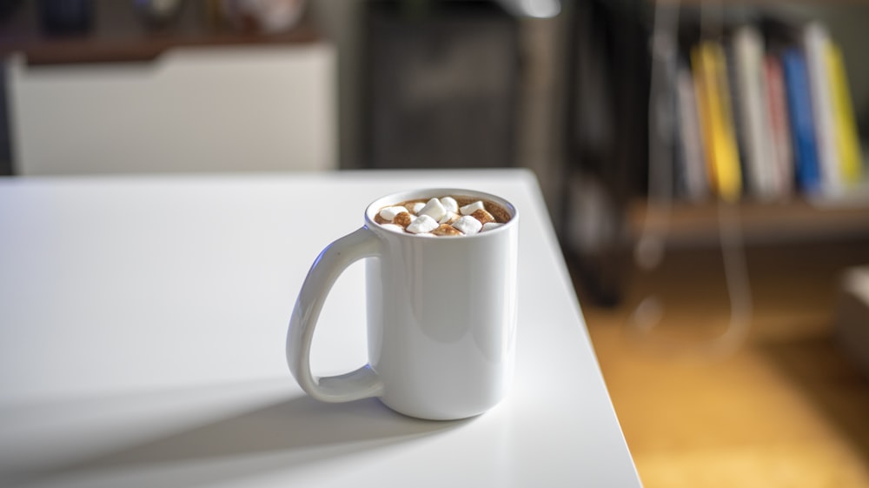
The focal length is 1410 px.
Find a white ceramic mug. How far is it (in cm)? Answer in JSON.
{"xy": [421, 316], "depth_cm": 82.4}
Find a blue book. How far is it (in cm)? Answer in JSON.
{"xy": [800, 121], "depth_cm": 175.8}
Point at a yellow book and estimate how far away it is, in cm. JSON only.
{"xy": [717, 119], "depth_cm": 174.8}
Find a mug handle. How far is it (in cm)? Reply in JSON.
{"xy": [311, 314], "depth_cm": 82.3}
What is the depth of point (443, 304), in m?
0.82
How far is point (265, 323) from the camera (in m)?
0.94
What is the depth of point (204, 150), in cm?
161.2
